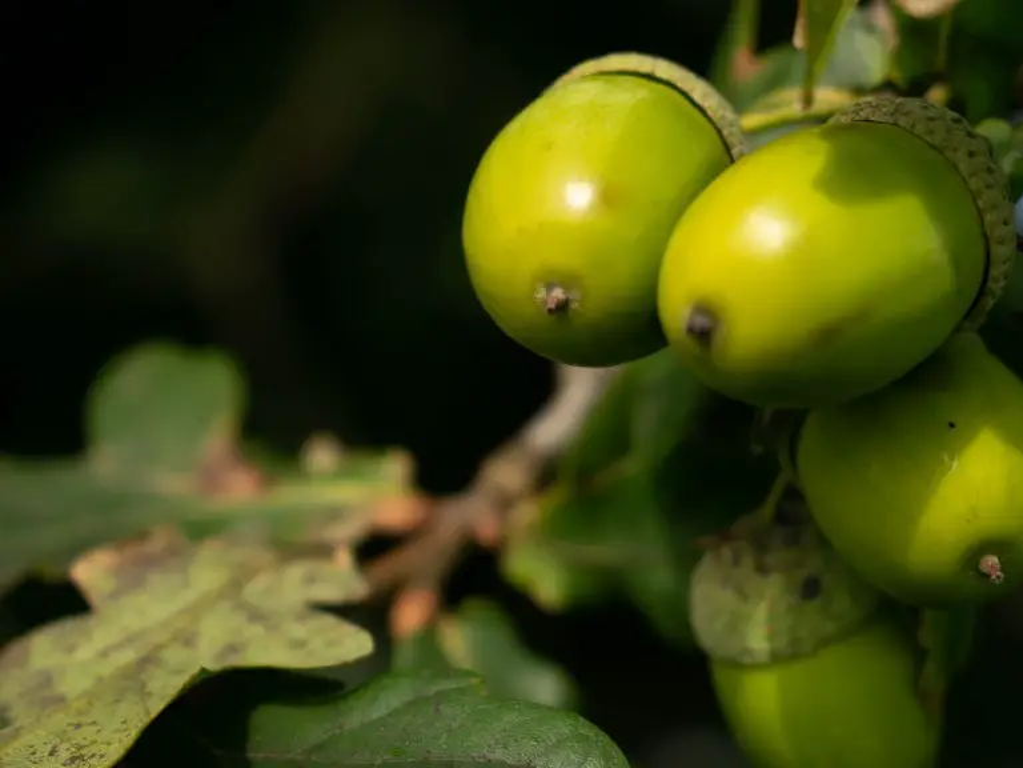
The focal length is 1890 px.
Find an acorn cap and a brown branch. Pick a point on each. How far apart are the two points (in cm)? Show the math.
Acorn cap: pixel (971, 172), depth ≈ 11.1 cm
Brown branch: pixel (484, 500), depth ≈ 16.1 cm
Difference across the image ≈ 4.1 cm
Depth difference = 16.1 - 11.1 = 5.0 cm
Total distance = √(difference across the image² + depth difference²) = √(4.1² + 5.0²) = 6.5 cm
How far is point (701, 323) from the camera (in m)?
0.106
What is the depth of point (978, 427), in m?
0.111
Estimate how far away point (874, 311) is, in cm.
10.6
